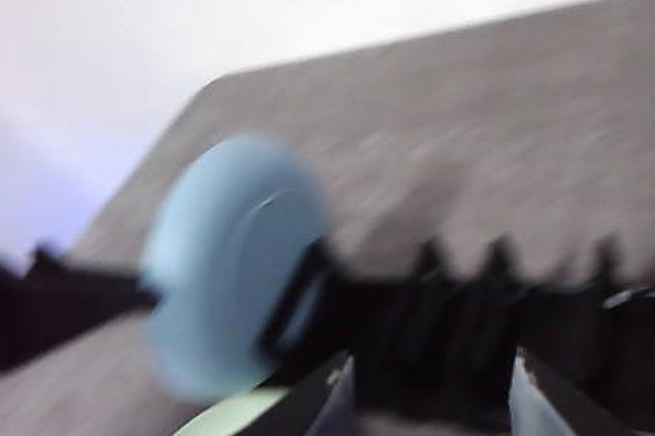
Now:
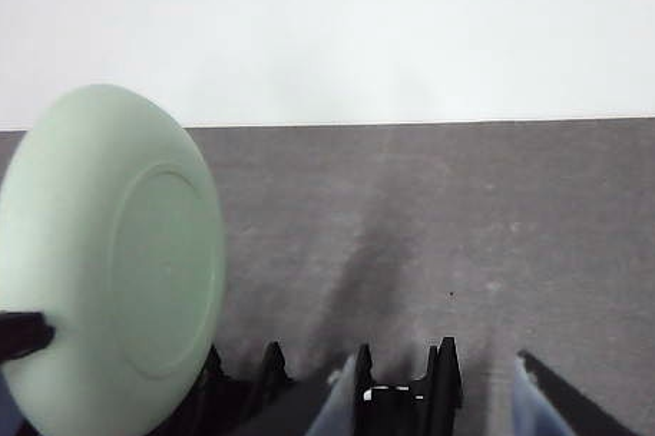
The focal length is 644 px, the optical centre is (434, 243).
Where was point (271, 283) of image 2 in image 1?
[500, 183]
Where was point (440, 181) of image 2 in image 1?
out of view
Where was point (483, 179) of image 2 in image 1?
out of view
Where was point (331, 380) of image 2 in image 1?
on the gripper
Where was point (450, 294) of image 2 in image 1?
out of view
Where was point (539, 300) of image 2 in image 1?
out of view
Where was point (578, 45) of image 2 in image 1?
out of view
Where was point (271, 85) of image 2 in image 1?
out of view
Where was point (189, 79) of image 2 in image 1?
out of view
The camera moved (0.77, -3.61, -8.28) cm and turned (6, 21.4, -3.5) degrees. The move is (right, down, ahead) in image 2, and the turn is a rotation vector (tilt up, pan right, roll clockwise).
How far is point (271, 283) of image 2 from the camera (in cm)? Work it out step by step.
In image 1: (500, 183)
Lens distortion: small
Without the rotation = (500, 183) rotated by (-6, -21.4, 3.5) degrees = (257, 247)
Disparity in y = 247 - 283 = -36 px
Pixels from centre = 247 - 243 = 4 px
Depth = (focal length · move down - pixels from centre · move ahead) / disparity = (644 · (-3.61) - 4 · (-8.28)) / (-36) = (-2324.84 - (-33.12)) / (-36) = -2291.72 / (-36) = 63.7 cm
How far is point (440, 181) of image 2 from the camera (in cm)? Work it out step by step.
In image 1: out of view, so can't triangulate
Estimated depth ≈ 73.5 cm
